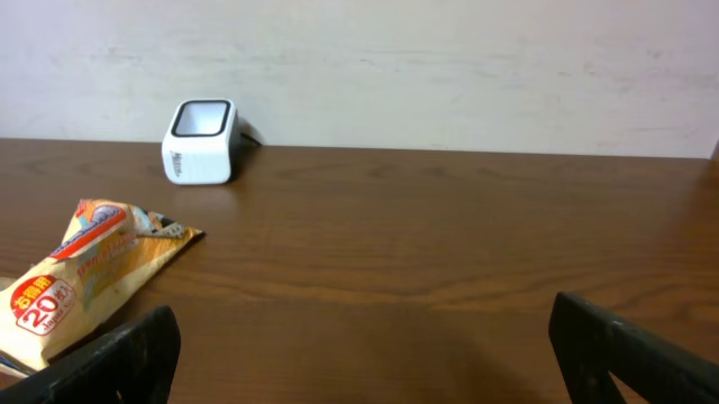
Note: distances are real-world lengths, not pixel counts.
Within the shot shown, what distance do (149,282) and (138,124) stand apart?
0.384m

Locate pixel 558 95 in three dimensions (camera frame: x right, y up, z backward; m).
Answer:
(0.309, 0.160, -0.552)

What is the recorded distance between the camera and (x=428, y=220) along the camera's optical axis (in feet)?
1.406

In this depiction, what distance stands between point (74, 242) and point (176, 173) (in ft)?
0.718

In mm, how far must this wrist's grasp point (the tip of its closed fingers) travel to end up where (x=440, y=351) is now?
209

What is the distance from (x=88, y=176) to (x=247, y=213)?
269 millimetres

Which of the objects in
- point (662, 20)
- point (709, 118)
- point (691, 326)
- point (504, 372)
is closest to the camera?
point (504, 372)

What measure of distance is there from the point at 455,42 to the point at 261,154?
33.8 centimetres

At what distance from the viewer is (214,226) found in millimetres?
416

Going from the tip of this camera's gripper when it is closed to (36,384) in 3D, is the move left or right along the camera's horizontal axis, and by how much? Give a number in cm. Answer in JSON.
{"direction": "left", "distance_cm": 5.5}

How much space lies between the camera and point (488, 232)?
0.410 metres

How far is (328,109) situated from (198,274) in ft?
1.101

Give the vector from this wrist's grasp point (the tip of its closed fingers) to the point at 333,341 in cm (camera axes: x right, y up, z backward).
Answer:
(-1.8, -7.6, -18.9)

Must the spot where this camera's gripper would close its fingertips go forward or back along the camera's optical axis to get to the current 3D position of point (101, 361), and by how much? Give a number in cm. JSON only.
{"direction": "back", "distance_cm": 2.6}

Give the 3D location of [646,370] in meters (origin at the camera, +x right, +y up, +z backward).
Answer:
(0.051, -0.030, -0.064)

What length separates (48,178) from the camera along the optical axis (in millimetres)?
507

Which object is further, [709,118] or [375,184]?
[709,118]

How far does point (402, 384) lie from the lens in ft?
0.834

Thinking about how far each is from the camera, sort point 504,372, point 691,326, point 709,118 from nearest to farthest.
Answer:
point 504,372 → point 691,326 → point 709,118

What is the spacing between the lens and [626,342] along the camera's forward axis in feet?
0.224

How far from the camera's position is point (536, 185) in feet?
1.656

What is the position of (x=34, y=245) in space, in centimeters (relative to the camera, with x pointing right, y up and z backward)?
(-34.1, -4.7, -38.3)

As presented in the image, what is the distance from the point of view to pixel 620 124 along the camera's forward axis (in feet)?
1.861

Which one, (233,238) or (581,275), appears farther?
(233,238)

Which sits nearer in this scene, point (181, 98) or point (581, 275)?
point (581, 275)

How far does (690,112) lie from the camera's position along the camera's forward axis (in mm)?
554

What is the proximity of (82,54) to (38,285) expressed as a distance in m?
0.481
